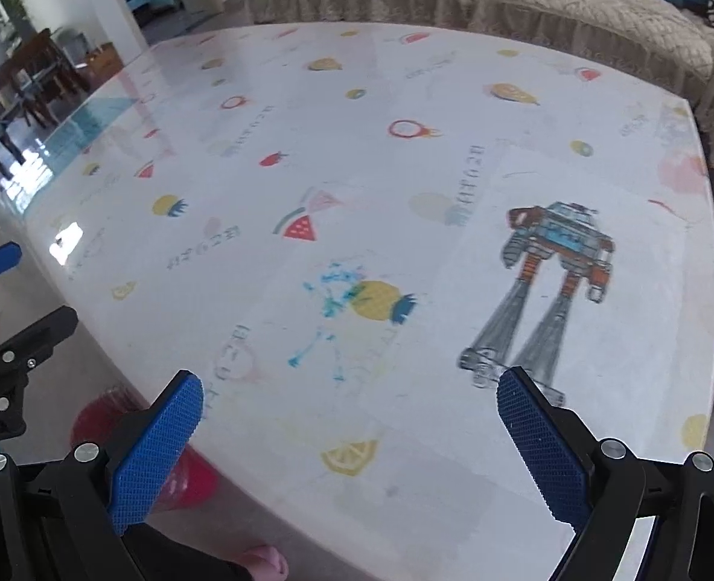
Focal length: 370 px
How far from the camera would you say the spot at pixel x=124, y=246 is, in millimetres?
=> 369 millimetres
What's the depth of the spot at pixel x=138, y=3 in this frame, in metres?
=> 2.887 metres
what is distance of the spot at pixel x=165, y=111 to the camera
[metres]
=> 0.530 metres
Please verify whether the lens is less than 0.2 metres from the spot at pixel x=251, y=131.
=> No
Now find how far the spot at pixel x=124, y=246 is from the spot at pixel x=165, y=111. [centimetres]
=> 31.3 centimetres
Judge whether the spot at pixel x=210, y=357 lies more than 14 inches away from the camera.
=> No
